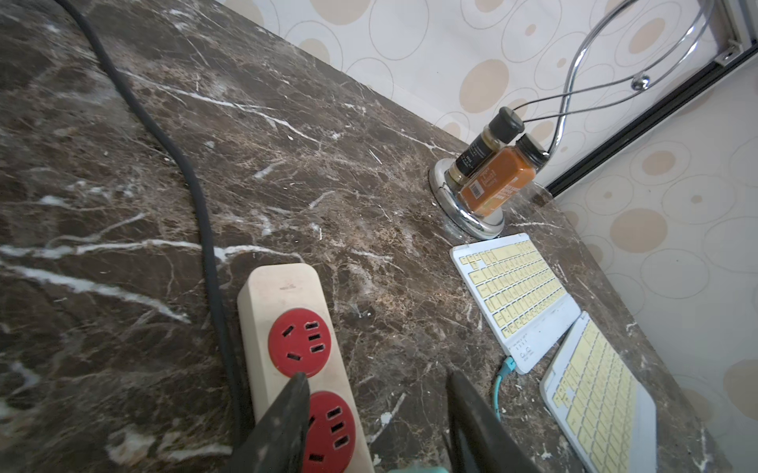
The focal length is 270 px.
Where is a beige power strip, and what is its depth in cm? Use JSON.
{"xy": [282, 295], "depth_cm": 16.2}
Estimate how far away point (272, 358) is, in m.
0.140
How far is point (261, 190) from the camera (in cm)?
23.4
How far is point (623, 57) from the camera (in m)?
0.556
